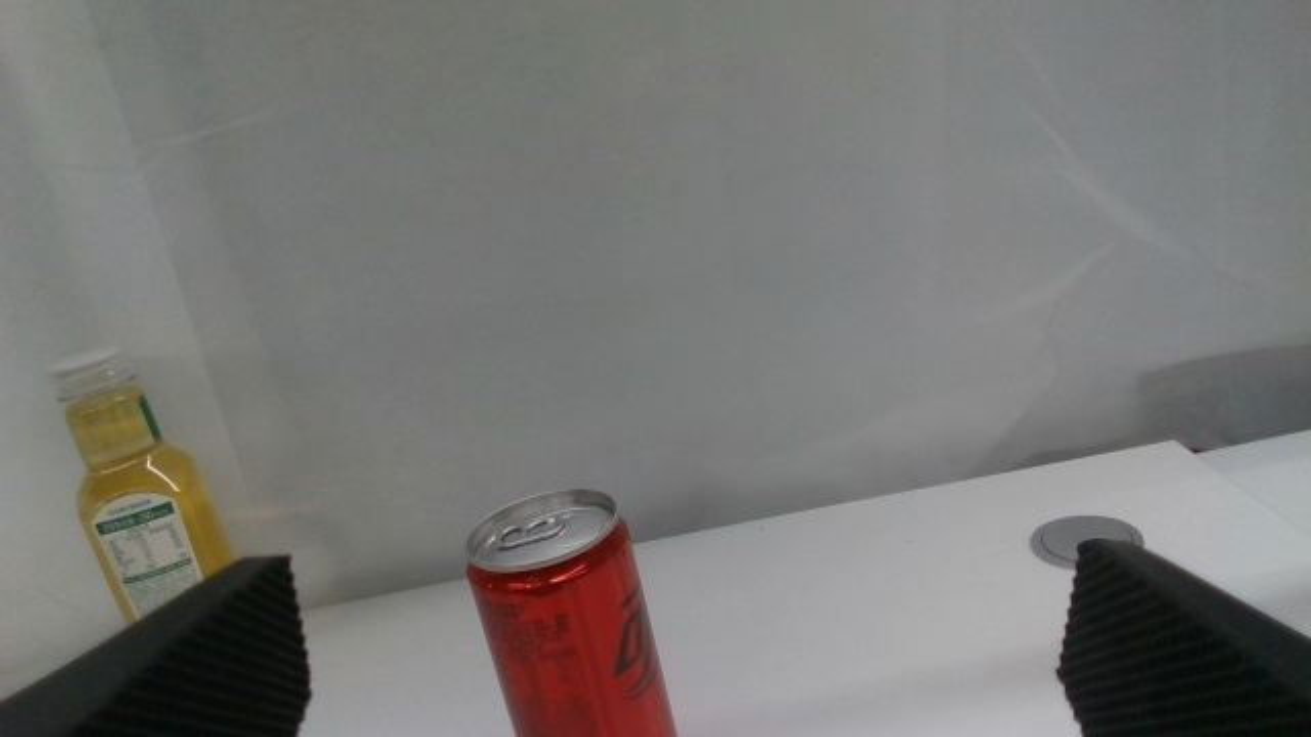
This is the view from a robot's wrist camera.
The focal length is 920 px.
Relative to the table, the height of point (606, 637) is 11.6 centimeters.
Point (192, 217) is 26.6 centimeters above the table.
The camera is 27.7 centimeters above the table.
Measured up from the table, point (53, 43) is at 37.6 centimeters.
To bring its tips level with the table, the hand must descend 21.3 centimeters.
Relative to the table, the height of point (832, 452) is 2.7 centimeters.
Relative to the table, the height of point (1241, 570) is 0.0 centimeters.
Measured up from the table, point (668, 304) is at 15.4 centimeters.
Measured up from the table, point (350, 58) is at 33.5 centimeters.
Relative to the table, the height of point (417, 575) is 0.0 centimeters.
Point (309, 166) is 28.1 centimeters above the table.
